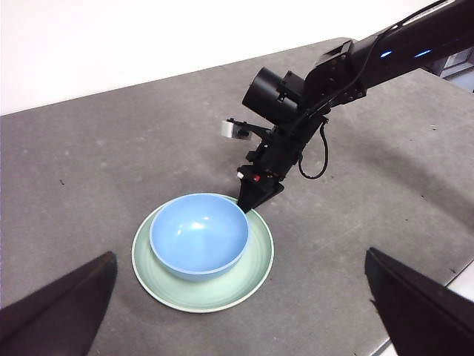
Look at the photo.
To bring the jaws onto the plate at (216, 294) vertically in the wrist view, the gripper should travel twenty-three centimetres down.
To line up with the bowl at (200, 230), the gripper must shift left.
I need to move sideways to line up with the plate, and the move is four centimetres left.
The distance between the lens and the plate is forty-five centimetres.
